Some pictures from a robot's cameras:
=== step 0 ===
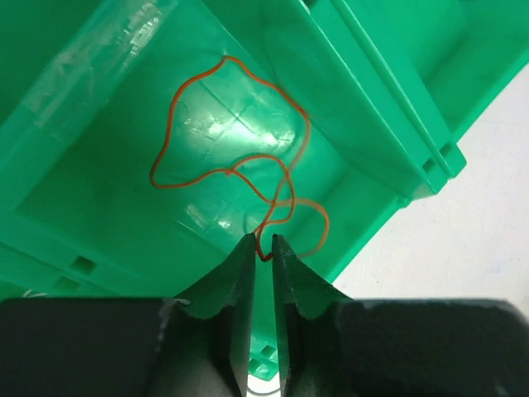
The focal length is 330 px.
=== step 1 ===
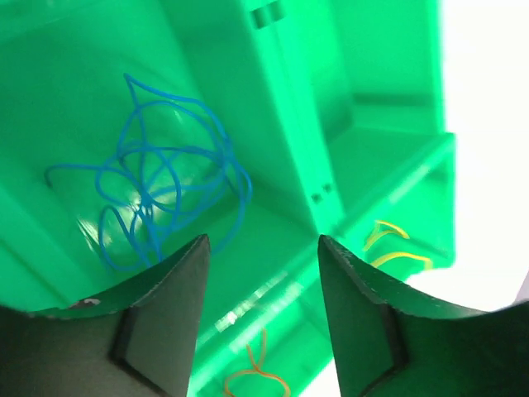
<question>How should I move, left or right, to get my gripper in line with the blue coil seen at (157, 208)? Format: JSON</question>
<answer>{"result": "left"}</answer>
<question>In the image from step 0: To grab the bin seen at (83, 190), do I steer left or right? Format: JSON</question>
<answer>{"result": "left"}</answer>
